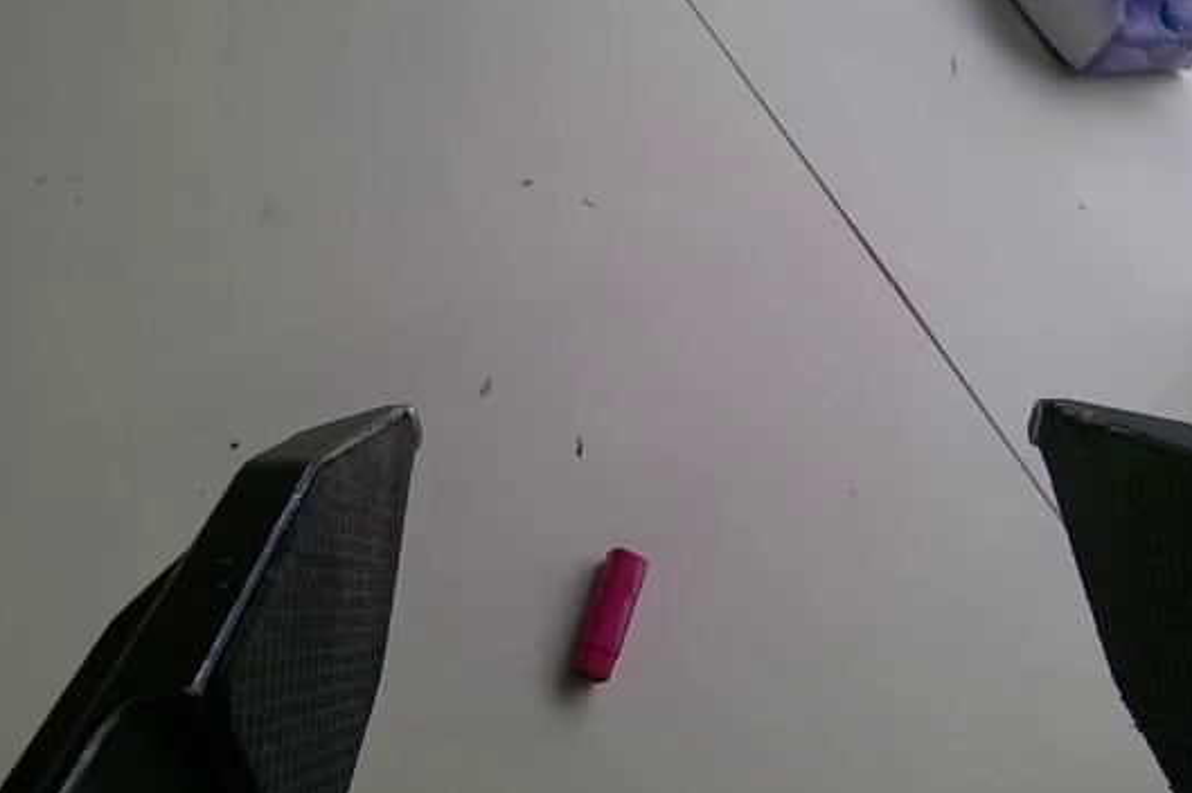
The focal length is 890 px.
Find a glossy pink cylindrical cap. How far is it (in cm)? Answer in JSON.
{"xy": [623, 571], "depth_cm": 21.3}
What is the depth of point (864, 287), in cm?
31.5
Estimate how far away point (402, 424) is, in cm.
10.0
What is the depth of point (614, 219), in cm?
29.2
